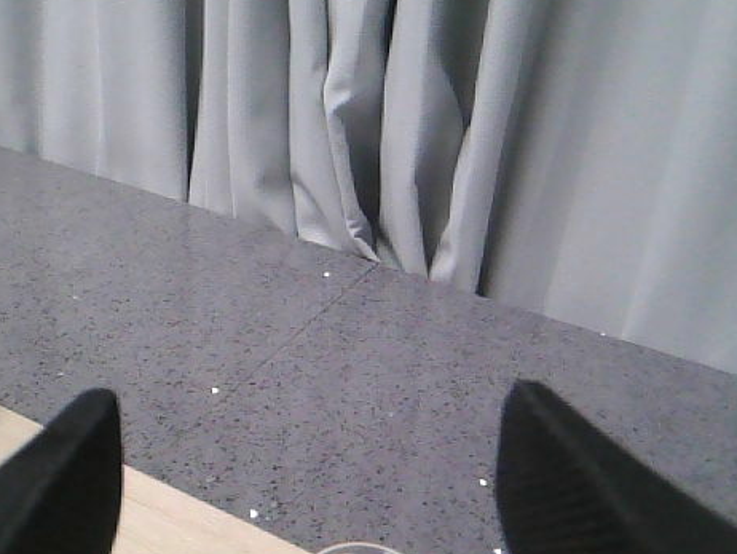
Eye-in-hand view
Seen from the camera, pixel (45, 185) lies at a depth of 28.2 in.
Looking through the camera, pixel (512, 289) is about 25.2 in away.
Between pixel (374, 542) and pixel (563, 548), the more distant from the lens is pixel (374, 542).
Pixel (512, 289) and pixel (563, 548) sit about 21.7 in from each other.
From where the picture was taken, pixel (382, 195) is about 25.0 in away.
